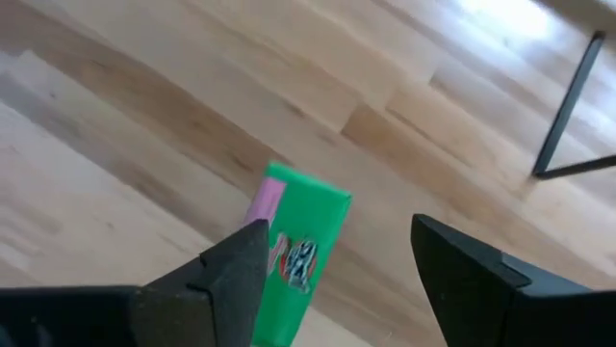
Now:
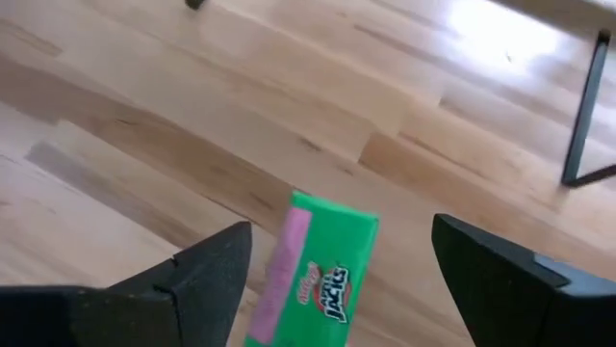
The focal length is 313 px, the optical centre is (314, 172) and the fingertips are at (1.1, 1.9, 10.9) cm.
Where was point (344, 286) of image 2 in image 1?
[309, 260]
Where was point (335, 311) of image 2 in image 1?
[298, 283]
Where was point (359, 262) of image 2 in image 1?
[328, 238]
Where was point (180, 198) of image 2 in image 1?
[154, 150]
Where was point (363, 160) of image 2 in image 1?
[346, 131]
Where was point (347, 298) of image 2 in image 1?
[312, 271]
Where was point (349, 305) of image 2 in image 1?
[313, 277]
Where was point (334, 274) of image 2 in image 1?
[302, 247]
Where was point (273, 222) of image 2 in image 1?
[249, 184]
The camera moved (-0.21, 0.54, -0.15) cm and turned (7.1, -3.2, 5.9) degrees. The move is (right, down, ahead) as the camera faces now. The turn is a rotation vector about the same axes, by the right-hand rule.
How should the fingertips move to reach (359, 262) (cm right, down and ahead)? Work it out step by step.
Same point in image 1: (328, 238)
Lens distortion: small
Without the rotation = (328, 238) rotated by (-7.1, 3.2, -5.9) degrees = (355, 277)
Shift in y = 277 - 262 = 15 px
Pixels from centre = 277 - 172 = 105 px
Depth = (focal length * move down - pixels from centre * move ahead) / shift = (313 * 0.54 - 105 * (-0.15)) / 15 = (169.02 - (-15.75)) / 15 = 184.77 / 15 = 12.3 cm
Right of the camera = (x - centre x) * depth / focal length = (359 - 314) * 12.3 / 313 = 1.8 cm
Down from the camera = (y - centre y) * depth / focal length = (262 - 172) * 12.3 / 313 = 3.5 cm
From the fingertips = (right, down, depth) - fingertips = (1.8, 3.5, 12.3) - (1.1, 1.9, 10.9) = (0.7, 1.6, 1.4) cm
Is that point where the fingertips would close? no
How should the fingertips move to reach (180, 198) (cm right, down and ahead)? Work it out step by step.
Same point in image 1: (154, 150)
Lens distortion: small
Without the rotation = (154, 150) rotated by (-7.1, 3.2, -5.9) degrees = (176, 204)
Shift in y = 204 - 198 = 6 px, too small to triangulate
Depth ~ 25.8 cm
Right of the camera = (x - centre x) * depth / focal length = (180 - 314) * 25.8 / 313 = -11.0 cm
Down from the camera = (y - centre y) * depth / focal length = (198 - 172) * 25.8 / 313 = 2.1 cm
From the fingertips = (right, down, depth) - fingertips = (-11.0, 2.1, 25.8) - (1.1, 1.9, 10.9) = (-12.1, 0.2, 14.9) cm
Is that point where the fingertips would close? no
